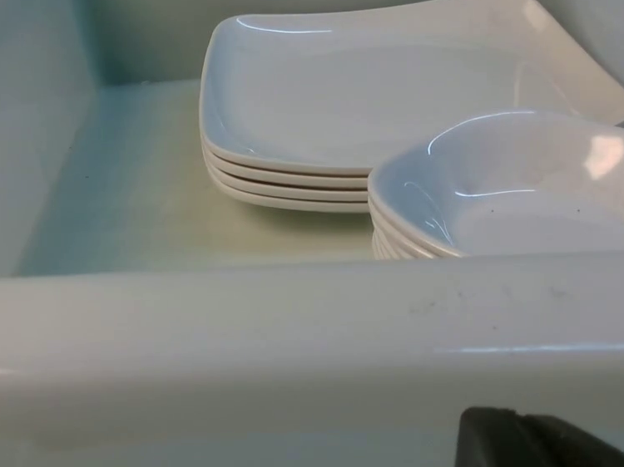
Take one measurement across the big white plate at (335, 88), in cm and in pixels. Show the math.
Actual size ≈ 23.6 cm
Edge pixels: (201, 105), (597, 64)
Apparent size = √((597 - 201)² + (105 - 64)²) = 398 px
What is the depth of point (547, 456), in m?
0.096
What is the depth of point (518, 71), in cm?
48.6
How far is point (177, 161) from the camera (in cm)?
49.7
